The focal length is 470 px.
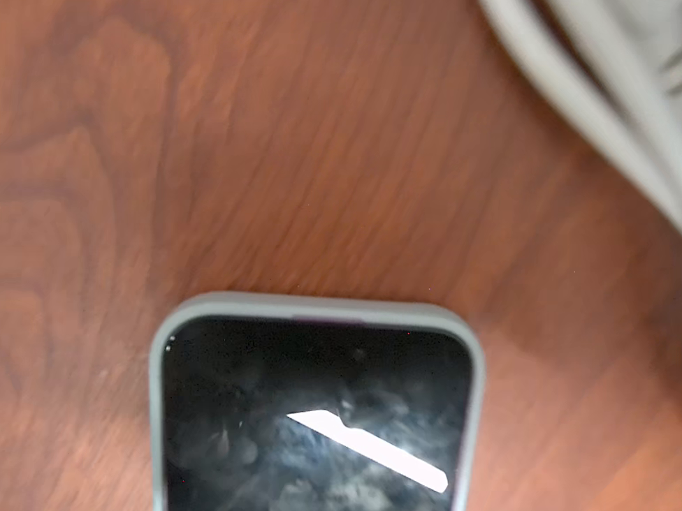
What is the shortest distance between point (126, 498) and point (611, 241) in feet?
0.449

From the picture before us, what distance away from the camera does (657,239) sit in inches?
4.38

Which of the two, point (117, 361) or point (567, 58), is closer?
point (567, 58)

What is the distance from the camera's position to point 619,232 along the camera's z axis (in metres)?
0.111

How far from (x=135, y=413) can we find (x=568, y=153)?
0.390 feet

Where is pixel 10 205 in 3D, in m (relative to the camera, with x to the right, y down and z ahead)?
(-0.068, -0.010, 0.107)

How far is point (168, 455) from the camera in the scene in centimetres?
11.2

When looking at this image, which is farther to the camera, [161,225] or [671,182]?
[161,225]

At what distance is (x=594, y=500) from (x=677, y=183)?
3.65 inches

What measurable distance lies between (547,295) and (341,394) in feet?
0.186

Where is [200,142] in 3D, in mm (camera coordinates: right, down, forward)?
(-29, -22, 105)

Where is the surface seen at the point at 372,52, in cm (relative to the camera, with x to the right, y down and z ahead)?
(0.7, -4.0, 10.1)

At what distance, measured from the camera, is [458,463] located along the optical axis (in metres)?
0.114

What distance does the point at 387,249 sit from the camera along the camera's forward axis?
4.36 inches

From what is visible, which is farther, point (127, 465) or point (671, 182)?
point (127, 465)

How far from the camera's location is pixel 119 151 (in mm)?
105

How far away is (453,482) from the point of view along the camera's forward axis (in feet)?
0.379

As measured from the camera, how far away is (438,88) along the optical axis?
10.3 cm

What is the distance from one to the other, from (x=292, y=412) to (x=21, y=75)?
85 millimetres

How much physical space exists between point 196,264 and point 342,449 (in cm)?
5.3

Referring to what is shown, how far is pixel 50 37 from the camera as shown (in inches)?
3.92
